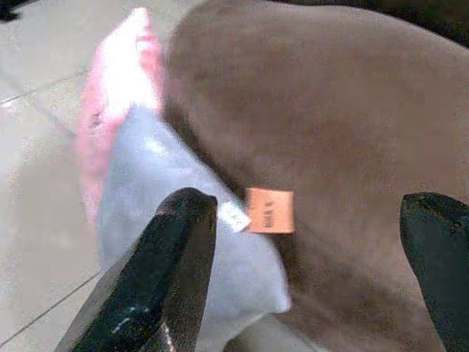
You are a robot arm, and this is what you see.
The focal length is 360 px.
**Judging by the image, how wide do you think the orange tag at x=269, y=210 is? In cm, please. Round it. Write numbers in words.**
four centimetres

